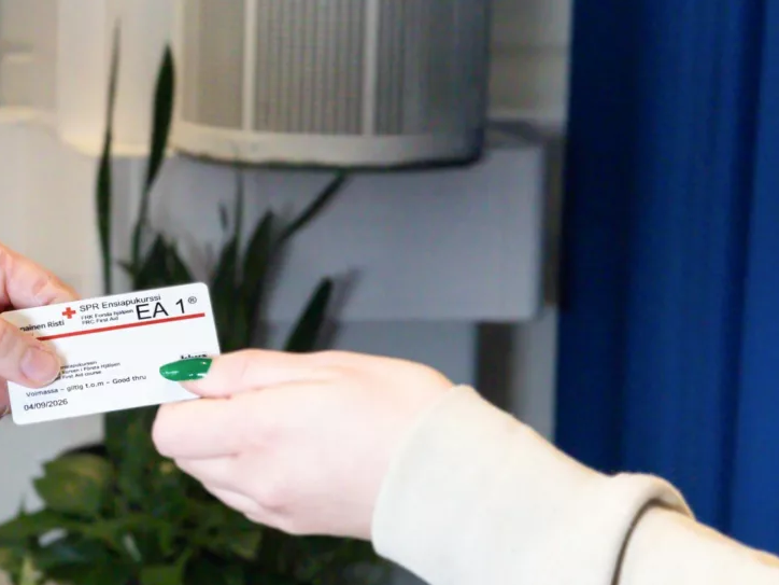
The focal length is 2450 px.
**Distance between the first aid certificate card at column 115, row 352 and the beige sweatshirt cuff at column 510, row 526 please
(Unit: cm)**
23.1 centimetres

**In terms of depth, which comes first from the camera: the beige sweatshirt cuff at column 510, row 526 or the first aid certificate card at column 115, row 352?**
the beige sweatshirt cuff

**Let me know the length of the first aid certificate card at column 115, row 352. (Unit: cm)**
9.6 centimetres

